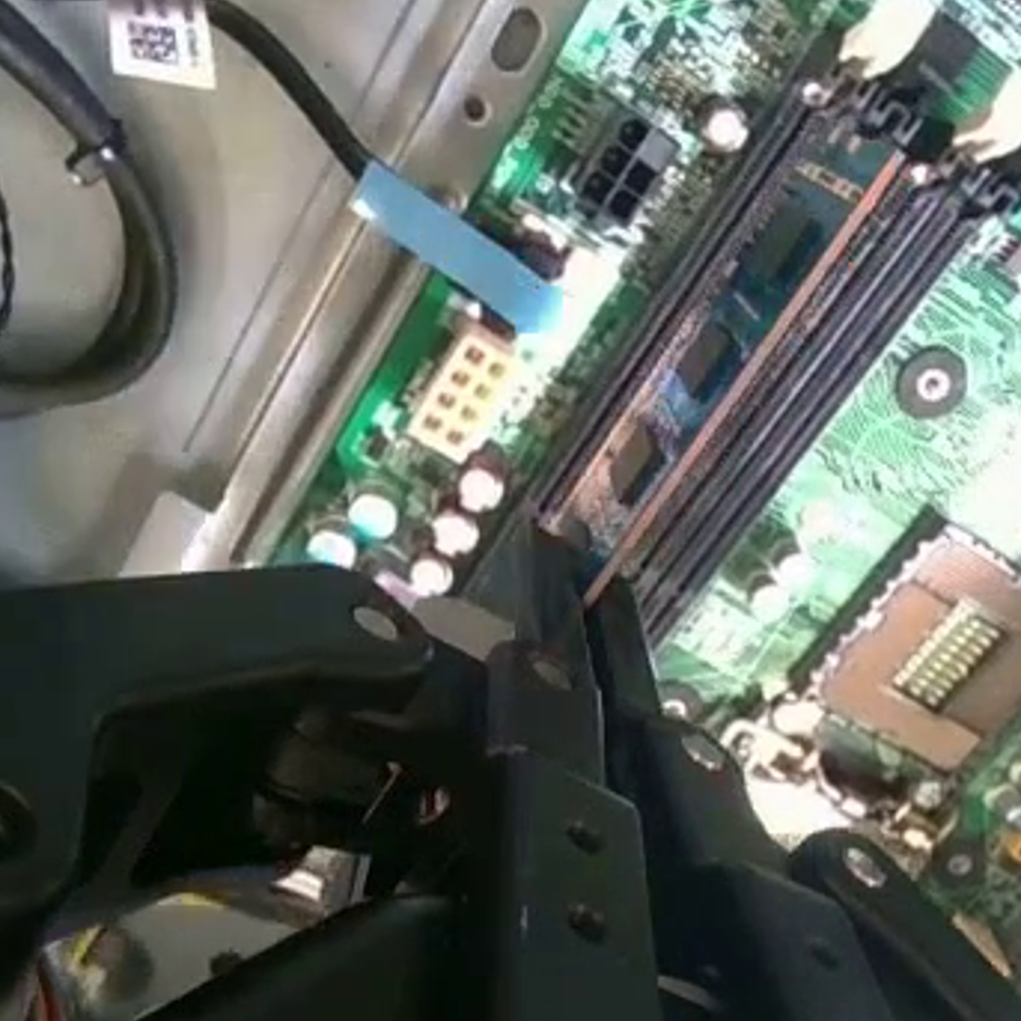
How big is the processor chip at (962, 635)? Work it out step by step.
True size ≈ 3.9 cm
Edges: (885, 738), (1013, 570)
Size in the image = sqrt((1013 - 885)^2 + (738 - 570)^2) = 211 px
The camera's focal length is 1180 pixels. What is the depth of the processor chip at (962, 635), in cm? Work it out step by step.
Distance = focal length * true size / size in the image = 1180 * 3.9 / 211 = 21.8 cm
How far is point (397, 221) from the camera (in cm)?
16.6
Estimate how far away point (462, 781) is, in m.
0.106
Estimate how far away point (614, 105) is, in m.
0.172
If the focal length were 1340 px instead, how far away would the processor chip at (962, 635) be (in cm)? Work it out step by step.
Distance = focal length * true size / size in the image = 1340 * 3.9 / 211 = 24.8 cm
